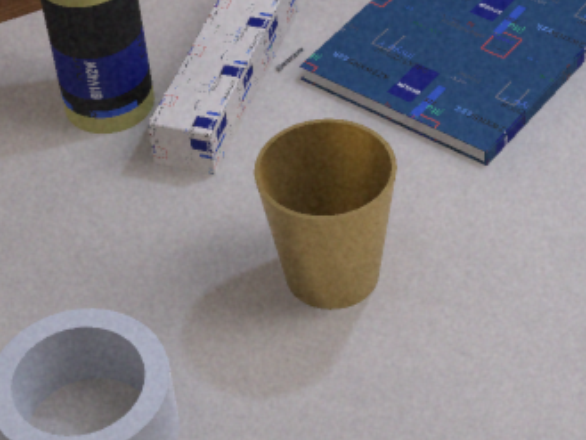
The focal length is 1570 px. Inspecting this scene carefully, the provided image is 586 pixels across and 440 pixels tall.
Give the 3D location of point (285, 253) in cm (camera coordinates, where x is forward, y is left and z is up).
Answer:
(94.0, 0.4, -2.0)

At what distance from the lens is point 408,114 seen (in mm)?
1064

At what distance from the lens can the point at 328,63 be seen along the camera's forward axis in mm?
1105

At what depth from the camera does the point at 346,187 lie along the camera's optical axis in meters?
0.975

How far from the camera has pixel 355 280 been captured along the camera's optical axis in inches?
37.35

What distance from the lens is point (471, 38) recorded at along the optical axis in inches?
43.82

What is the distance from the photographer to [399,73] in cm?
109.2

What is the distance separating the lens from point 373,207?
0.899 metres

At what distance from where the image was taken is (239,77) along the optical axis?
1063 mm

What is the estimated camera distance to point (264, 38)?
1099 mm

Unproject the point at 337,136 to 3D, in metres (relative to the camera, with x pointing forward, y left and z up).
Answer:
(0.952, -0.027, 0.051)
